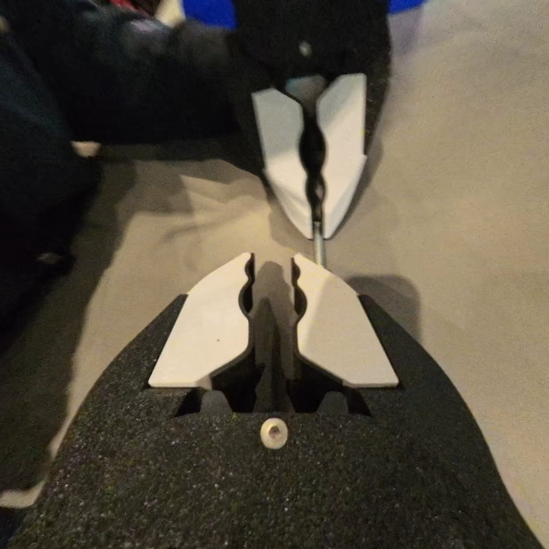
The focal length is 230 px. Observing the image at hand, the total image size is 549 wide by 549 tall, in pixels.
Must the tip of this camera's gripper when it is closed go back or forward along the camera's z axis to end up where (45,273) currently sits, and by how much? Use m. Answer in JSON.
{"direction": "forward", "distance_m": 0.051}

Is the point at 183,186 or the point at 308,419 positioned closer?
the point at 308,419

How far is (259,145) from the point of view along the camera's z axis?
145 mm

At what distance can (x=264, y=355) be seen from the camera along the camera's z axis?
0.475 feet

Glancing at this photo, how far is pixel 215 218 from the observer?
0.195 metres

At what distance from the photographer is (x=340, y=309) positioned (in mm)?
86

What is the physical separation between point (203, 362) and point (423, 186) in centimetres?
19.8

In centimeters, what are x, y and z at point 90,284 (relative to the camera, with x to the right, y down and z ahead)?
(-14.9, 0.8, 18.7)

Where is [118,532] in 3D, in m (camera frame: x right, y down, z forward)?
(-0.025, 0.041, 0.037)

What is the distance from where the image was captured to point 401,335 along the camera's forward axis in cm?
7.6

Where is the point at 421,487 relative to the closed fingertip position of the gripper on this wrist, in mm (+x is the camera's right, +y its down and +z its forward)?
(26, 48, -102)

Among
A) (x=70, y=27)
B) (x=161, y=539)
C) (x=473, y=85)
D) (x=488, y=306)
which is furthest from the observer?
(x=473, y=85)

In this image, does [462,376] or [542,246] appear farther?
[542,246]

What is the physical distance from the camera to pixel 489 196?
0.544ft

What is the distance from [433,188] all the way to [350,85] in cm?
9.9

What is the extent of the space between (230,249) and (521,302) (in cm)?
18.8

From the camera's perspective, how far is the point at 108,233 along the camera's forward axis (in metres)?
0.207

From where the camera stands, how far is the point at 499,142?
183 mm

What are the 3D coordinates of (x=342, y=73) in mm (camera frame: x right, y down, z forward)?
(40, -117, 134)

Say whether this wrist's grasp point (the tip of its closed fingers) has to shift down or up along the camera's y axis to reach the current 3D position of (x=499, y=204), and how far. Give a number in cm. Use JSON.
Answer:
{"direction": "up", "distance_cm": 4.0}

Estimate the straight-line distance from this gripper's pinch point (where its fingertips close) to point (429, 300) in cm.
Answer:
10.0

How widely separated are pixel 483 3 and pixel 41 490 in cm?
58.7

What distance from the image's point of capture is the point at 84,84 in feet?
0.657

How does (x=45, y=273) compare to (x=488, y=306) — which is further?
(x=45, y=273)

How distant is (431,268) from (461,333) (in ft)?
0.139

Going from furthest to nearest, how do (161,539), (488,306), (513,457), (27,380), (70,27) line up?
(70,27) → (27,380) → (488,306) → (513,457) → (161,539)

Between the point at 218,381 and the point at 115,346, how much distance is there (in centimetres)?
13.7
